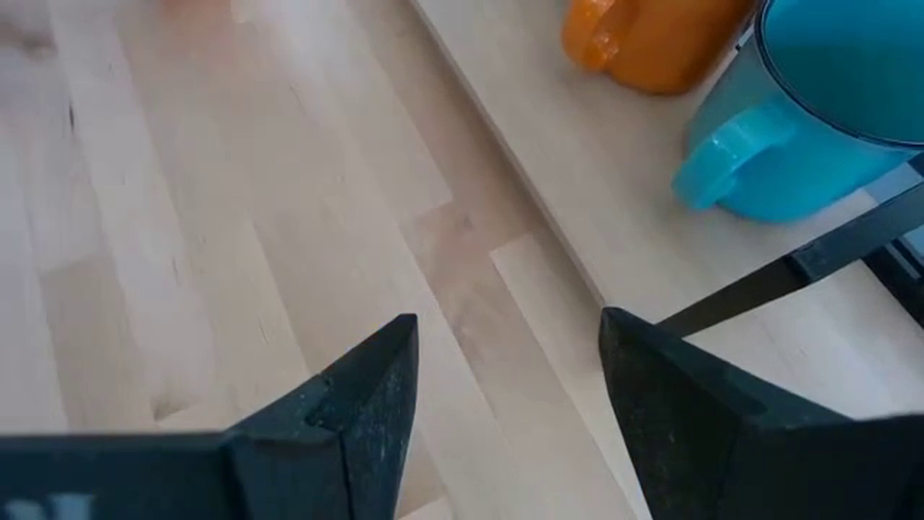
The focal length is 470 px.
[request] From the camera's view, does the handle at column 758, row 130 add to the count of things on the gripper's left side?
[reply] No
[request] If I push the handle from its right side, will it move toward the centre or away from the centre of the photo?
[reply] Toward the centre
[request] Which way must the camera pan, left or right, for the small orange mug at column 650, row 41 to arrive at the middle of the frame?
[reply] Right
[request] Which side of the small orange mug at column 650, row 41, left or right as the camera sees it, would you poke so that it slides closer to the blue mug at column 806, row 124?
[reply] Left
